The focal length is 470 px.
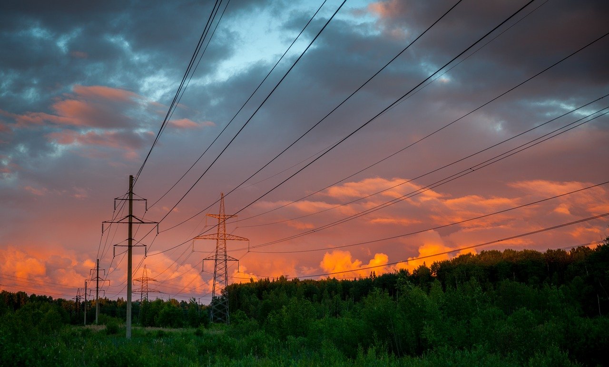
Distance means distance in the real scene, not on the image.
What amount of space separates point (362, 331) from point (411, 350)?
13.9 feet

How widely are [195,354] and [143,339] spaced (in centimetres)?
2032

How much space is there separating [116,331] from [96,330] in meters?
4.94

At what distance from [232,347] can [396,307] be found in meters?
12.9

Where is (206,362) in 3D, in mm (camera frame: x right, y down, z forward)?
(-5755, 10452, 27547)

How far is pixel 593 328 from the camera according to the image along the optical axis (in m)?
25.2

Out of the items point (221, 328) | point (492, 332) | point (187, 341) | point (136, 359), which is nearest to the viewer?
point (136, 359)

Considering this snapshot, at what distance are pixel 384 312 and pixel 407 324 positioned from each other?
1915 millimetres

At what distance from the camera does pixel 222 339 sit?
3456cm

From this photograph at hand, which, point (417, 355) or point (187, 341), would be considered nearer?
point (417, 355)

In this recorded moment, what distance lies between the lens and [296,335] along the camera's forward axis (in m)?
45.1

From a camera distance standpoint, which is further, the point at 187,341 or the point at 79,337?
the point at 79,337

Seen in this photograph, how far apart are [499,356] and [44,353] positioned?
2316cm

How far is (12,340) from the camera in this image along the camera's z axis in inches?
1320

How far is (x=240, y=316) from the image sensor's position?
53094mm

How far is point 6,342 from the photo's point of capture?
60.7ft

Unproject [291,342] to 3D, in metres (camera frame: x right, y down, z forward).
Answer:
(-1.02, 12.80, 38.00)

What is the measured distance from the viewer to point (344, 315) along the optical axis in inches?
1823

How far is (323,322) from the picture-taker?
143 feet

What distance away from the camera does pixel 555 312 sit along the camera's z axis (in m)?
65.1

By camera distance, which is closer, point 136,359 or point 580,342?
point 136,359

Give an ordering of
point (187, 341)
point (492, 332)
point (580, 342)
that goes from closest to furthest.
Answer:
point (580, 342)
point (492, 332)
point (187, 341)

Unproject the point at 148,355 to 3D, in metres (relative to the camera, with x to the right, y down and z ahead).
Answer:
(-8.08, 8.90, 24.30)
